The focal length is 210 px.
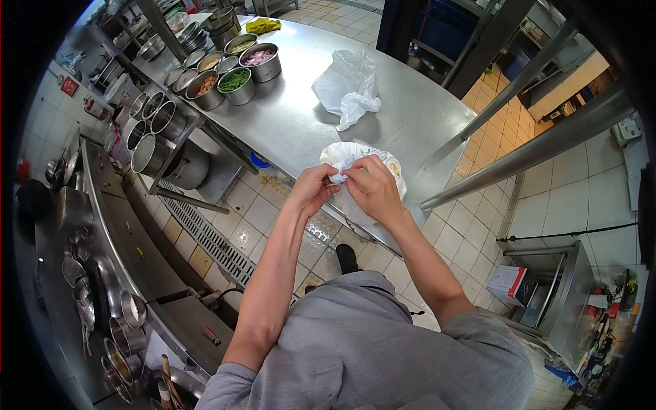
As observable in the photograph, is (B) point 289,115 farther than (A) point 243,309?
Yes

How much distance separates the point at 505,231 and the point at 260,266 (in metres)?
1.729

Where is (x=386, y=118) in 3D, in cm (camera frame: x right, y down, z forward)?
(15.9, -29.9, 57.6)

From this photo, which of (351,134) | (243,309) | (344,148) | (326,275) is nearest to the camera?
(243,309)

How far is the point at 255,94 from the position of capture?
0.609m

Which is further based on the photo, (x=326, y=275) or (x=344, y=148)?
(x=326, y=275)

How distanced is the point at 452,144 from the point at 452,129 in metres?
0.059

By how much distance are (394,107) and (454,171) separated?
27.2 centimetres

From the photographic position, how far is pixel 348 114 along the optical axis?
51.8 cm

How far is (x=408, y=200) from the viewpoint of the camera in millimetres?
544

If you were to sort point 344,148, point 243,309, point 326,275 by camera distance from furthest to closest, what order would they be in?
point 326,275 > point 344,148 > point 243,309

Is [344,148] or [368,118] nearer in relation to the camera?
[344,148]

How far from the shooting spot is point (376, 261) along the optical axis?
134.7 cm

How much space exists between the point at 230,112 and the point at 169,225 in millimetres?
1363

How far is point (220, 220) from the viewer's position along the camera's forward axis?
1.416 m

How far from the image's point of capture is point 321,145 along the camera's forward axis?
1.844 feet

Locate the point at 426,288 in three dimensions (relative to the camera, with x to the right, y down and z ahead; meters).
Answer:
(0.174, 0.137, 0.355)

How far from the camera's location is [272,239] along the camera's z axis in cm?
35.0

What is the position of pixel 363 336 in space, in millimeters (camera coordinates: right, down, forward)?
(37, 155, 238)

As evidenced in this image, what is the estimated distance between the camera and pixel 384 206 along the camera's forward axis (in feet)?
1.155

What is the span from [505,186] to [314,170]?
181.2cm

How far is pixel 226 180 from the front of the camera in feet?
4.147

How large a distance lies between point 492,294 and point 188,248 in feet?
8.046
